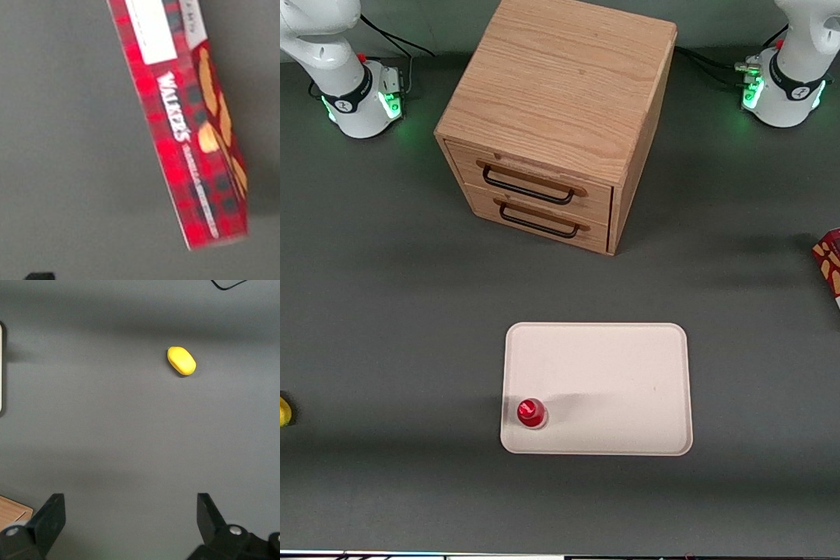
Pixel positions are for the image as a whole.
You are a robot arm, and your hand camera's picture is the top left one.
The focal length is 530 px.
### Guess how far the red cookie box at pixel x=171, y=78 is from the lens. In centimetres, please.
About 32 centimetres.

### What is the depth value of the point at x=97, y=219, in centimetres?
About 49 centimetres.

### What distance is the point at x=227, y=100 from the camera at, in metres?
About 0.42 metres.

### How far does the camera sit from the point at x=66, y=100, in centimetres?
About 45 centimetres.

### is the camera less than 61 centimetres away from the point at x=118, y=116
Yes.

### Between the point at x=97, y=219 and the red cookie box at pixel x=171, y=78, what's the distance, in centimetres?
About 21 centimetres.

